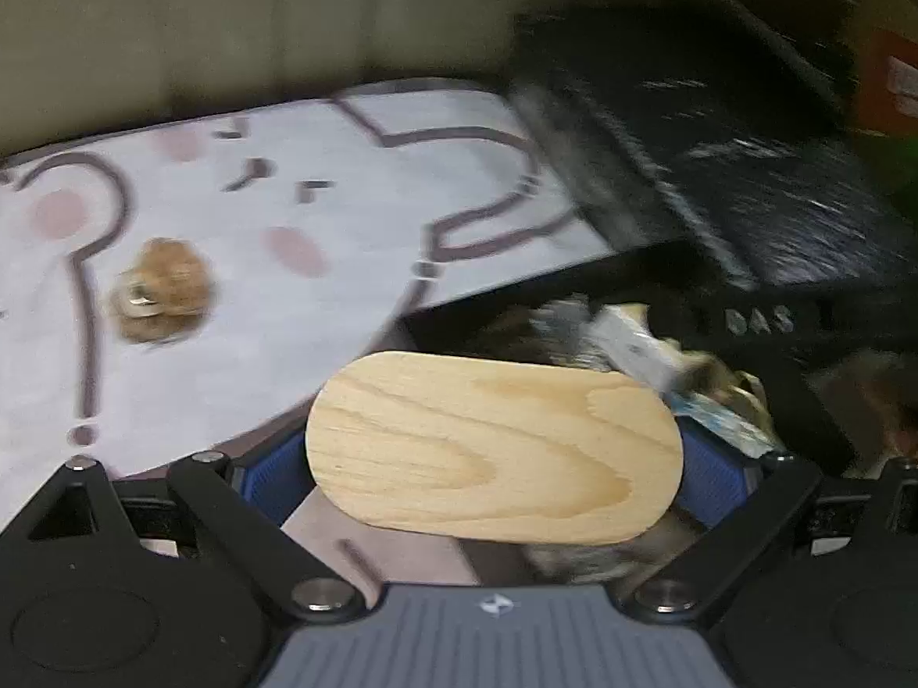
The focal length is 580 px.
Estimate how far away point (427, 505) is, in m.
0.120
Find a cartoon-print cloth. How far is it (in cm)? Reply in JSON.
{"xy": [337, 214], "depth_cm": 37.2}
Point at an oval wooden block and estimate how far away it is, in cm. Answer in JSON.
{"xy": [455, 447], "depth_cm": 12.4}
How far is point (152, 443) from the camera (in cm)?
24.9
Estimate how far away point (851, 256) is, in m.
0.364
